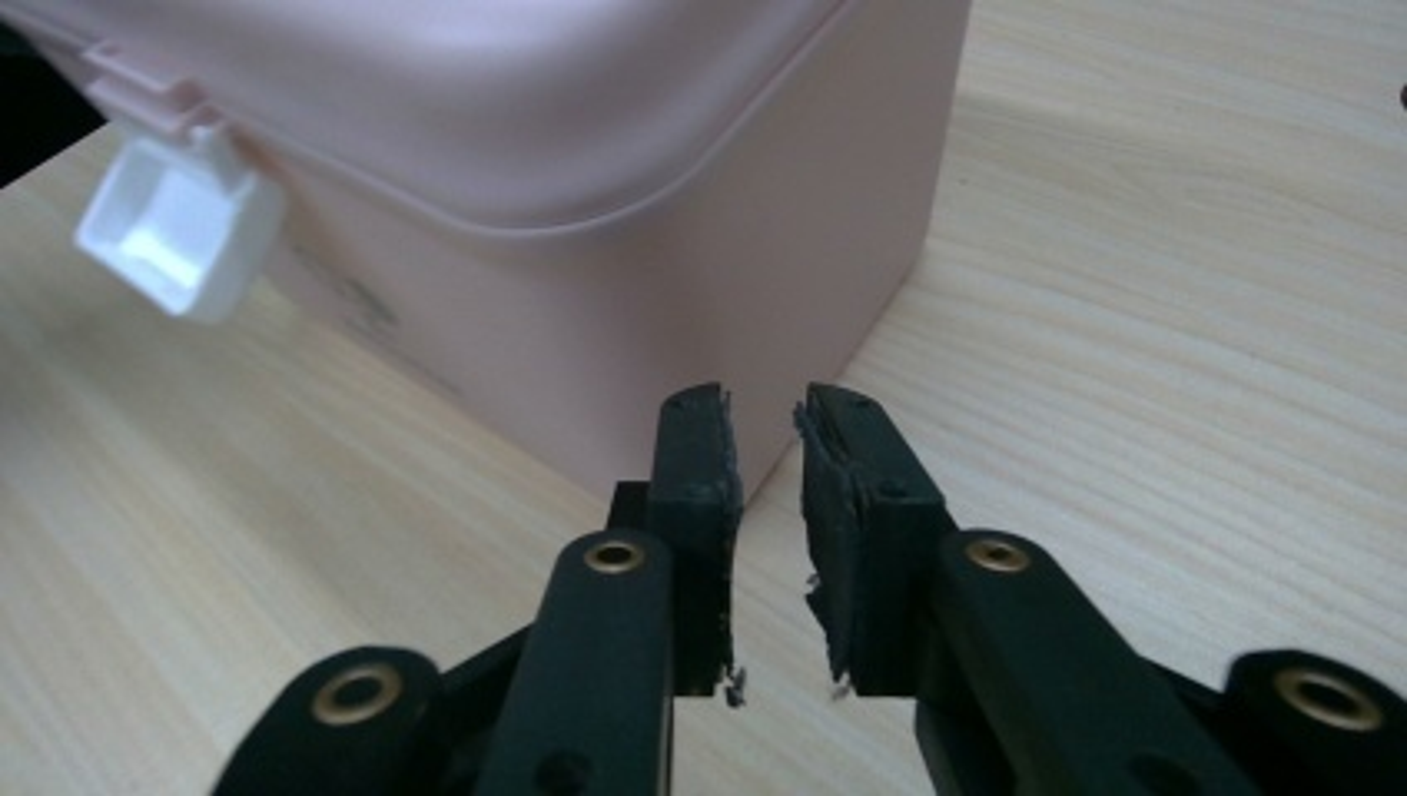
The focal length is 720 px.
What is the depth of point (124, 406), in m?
0.266
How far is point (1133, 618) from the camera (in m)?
0.178
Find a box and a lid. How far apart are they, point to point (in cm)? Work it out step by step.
Box: pixel (589, 197), depth ≈ 7.9 cm
Lid: pixel (525, 111), depth ≈ 8.1 cm
Offset across the image ≈ 1.2 cm
Depth offset = 8.1 − 7.9 = 0.2 cm
Distance = √(offset across the image² + depth offset²) = √(1.2² + 0.2²) = 1.2 cm
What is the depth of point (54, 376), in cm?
27.9
